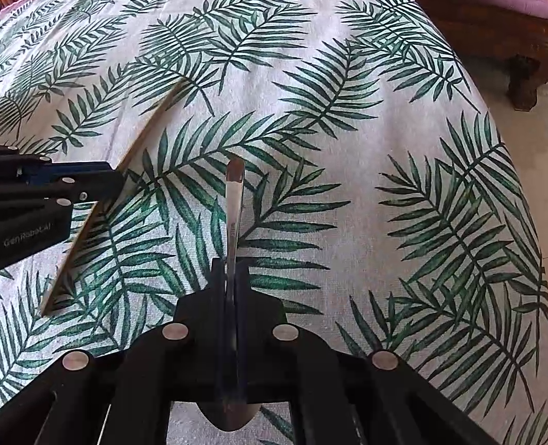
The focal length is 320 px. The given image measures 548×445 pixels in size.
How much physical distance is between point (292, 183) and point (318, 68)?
0.106m

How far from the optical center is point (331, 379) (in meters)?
0.068

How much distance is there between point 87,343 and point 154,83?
20.8 cm

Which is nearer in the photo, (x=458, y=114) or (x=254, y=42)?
(x=458, y=114)

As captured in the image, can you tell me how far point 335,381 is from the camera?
0.067 m

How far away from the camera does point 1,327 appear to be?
15.2 cm

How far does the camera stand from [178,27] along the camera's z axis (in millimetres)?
271

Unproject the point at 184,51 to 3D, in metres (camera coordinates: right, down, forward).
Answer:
(-0.079, -0.156, 0.252)

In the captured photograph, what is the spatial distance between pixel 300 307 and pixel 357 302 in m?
0.029

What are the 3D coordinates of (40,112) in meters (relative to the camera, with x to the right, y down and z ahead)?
(-0.229, -0.106, 0.239)

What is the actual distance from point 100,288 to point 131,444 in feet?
0.462

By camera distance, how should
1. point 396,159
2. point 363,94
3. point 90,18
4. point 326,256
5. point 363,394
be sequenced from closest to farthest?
1. point 363,394
2. point 326,256
3. point 396,159
4. point 363,94
5. point 90,18

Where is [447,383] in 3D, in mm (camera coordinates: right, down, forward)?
(91, 84, 131)

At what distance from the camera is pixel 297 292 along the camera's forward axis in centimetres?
15.9

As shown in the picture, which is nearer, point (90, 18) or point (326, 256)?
point (326, 256)

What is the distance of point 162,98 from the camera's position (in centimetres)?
22.6

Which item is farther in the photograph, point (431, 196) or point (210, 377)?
point (431, 196)

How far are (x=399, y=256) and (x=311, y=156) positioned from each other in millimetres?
80

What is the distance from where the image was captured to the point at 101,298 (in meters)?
0.161

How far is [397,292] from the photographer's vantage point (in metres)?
0.155

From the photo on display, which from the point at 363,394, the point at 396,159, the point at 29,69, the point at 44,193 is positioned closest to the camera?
the point at 363,394

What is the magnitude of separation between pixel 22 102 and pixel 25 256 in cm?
28.2

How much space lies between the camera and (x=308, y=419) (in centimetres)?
5.7
